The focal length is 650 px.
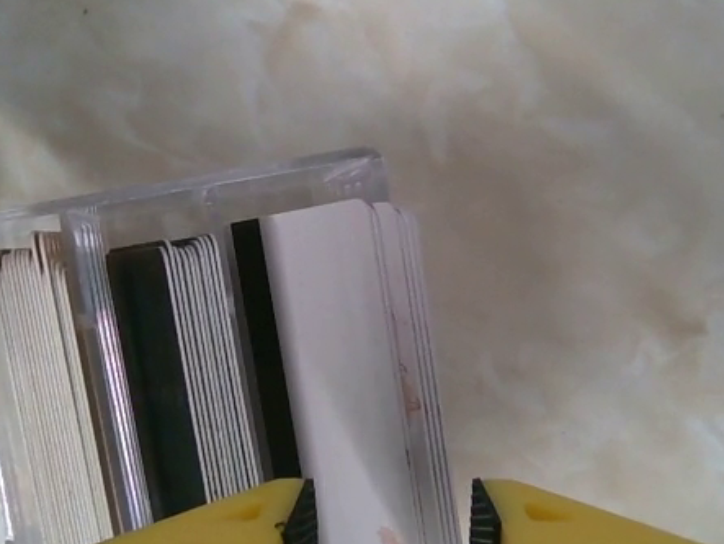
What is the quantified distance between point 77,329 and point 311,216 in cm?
5.1

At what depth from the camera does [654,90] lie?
16.7 centimetres

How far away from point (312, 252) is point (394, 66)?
0.251 feet

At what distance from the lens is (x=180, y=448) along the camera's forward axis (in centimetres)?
12.3

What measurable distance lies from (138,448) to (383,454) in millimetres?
49

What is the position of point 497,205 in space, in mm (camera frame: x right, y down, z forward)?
(37, -18, 174)

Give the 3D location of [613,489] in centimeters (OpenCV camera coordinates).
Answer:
(7.1, 6.2, 17.8)

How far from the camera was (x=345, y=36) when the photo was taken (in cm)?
17.4

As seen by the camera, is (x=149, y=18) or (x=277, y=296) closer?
(x=277, y=296)

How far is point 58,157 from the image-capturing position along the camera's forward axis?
18.5 centimetres

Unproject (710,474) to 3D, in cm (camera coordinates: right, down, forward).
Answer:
(9.8, 5.7, 17.5)

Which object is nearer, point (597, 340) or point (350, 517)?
point (350, 517)

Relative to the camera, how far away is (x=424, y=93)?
173mm

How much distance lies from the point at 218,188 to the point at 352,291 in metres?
0.079

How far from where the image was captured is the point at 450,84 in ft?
0.565

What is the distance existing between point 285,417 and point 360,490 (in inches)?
0.78

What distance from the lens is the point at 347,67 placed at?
174 millimetres

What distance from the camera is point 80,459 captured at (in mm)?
131

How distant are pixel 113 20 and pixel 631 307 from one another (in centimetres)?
16.3

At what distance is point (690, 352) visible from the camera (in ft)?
0.566

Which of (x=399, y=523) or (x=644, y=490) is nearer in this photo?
(x=399, y=523)
